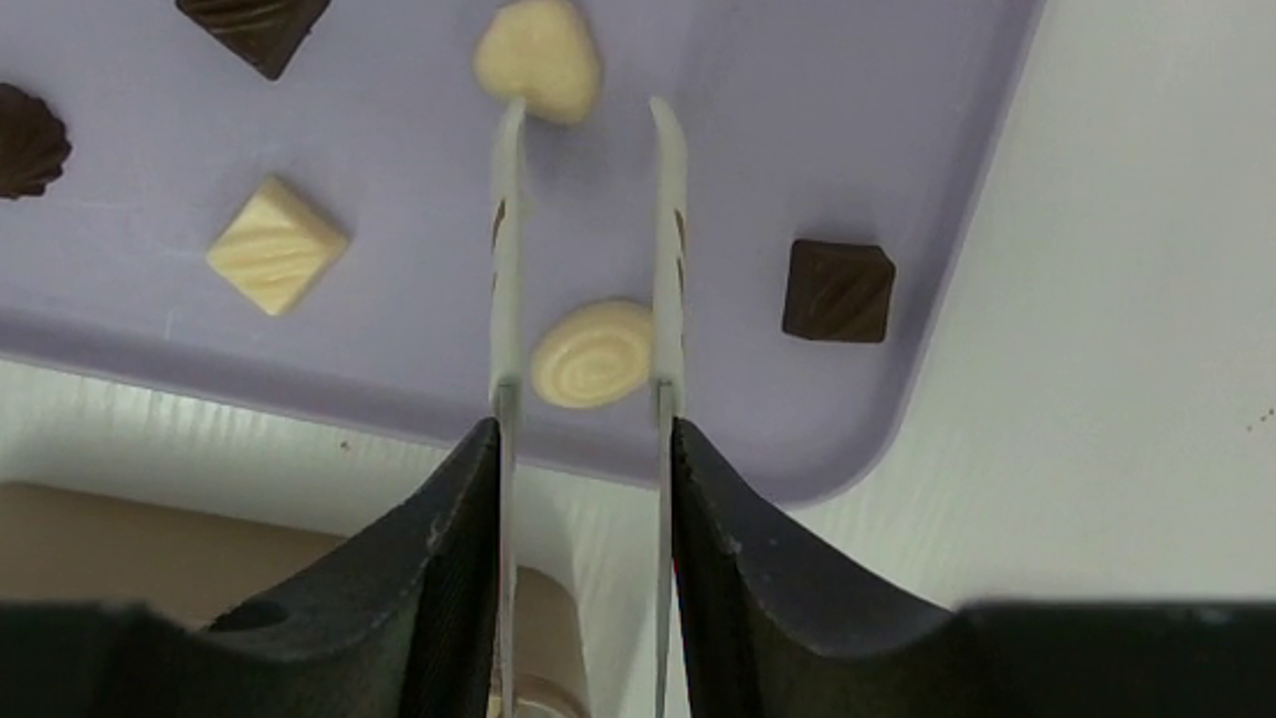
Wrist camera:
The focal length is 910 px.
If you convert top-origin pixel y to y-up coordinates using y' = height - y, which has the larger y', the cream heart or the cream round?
the cream heart
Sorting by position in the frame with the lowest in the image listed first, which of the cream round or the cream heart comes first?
the cream round
